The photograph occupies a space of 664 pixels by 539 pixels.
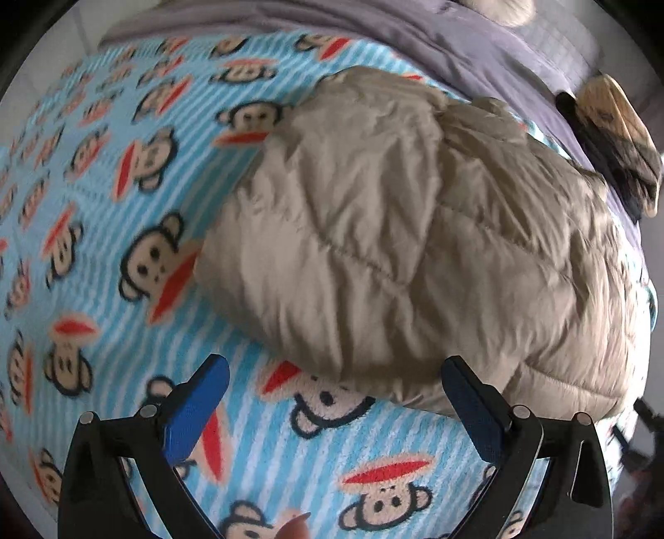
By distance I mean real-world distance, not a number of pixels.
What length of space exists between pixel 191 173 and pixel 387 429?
250mm

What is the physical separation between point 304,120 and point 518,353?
18.7 centimetres

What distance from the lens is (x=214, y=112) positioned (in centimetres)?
19.4

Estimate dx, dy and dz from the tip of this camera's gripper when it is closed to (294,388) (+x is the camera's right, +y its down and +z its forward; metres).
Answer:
(-0.025, 0.034, 0.024)

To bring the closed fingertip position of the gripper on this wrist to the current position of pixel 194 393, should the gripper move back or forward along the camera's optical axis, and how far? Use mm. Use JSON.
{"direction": "back", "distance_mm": 55}

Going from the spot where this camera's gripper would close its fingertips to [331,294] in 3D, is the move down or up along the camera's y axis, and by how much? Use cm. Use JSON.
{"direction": "up", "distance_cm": 2.9}

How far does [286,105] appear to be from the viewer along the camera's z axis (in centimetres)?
21.2

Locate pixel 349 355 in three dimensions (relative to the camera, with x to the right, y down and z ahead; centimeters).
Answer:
(0.7, 3.5, 11.9)

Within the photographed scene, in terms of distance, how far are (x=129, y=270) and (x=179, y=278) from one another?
0.05m

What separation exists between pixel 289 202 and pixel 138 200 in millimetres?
147

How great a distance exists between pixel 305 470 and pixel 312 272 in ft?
0.45

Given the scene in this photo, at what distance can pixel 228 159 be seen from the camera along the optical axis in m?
0.18

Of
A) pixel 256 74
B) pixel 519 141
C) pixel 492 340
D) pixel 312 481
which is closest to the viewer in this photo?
pixel 492 340

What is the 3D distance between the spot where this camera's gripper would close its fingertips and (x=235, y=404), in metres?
0.08

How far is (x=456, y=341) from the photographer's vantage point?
0.371ft

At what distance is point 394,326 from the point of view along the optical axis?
4.75 inches

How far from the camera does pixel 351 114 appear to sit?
14.6 centimetres

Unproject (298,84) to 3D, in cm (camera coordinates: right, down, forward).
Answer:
(-3.9, -21.9, 21.9)

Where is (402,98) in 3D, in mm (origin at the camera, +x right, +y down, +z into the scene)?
(57, -151, 166)

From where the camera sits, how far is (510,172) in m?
0.14

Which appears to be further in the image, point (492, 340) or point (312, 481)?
point (312, 481)

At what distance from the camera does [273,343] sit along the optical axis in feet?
0.40

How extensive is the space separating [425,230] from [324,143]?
7.7 cm

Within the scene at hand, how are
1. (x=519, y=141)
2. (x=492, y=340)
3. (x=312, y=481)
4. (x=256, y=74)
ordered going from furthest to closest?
(x=256, y=74), (x=519, y=141), (x=312, y=481), (x=492, y=340)

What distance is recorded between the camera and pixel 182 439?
6.0 centimetres

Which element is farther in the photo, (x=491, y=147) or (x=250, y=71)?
(x=250, y=71)

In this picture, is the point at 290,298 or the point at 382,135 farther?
the point at 382,135
